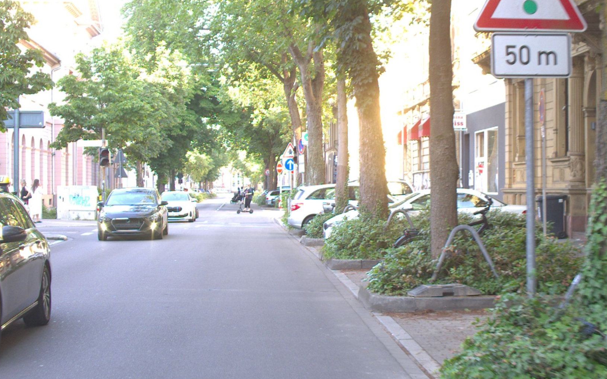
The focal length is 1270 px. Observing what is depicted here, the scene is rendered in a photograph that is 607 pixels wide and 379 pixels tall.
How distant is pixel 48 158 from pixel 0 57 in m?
45.3

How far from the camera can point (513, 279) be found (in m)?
15.4

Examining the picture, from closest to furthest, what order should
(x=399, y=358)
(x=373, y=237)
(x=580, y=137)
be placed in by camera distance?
(x=399, y=358) < (x=373, y=237) < (x=580, y=137)

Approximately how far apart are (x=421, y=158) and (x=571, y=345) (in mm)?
52040

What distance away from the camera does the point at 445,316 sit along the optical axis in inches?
578

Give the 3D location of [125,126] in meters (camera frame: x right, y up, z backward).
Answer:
(-7.98, 2.80, -56.81)

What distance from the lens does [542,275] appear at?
15390 mm

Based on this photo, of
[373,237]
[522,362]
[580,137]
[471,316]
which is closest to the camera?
[522,362]

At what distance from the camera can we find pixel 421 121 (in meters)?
60.4

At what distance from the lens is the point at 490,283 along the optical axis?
15.5 metres

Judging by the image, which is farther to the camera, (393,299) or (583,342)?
(393,299)

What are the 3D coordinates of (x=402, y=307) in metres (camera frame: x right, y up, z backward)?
(1.16, -1.37, -14.84)

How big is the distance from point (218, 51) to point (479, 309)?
35.6 meters

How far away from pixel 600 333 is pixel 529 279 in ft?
24.0

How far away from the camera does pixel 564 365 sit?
804 centimetres

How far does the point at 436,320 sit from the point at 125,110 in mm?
44195

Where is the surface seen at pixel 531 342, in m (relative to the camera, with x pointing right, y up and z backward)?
(1.56, -1.04, -8.72)

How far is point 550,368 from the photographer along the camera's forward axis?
26.2 ft

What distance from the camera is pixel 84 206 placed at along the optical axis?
56.1 meters

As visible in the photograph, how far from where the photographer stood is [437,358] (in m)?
11.4

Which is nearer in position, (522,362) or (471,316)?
(522,362)

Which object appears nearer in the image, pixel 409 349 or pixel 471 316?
pixel 409 349

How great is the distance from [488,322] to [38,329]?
16.1 feet
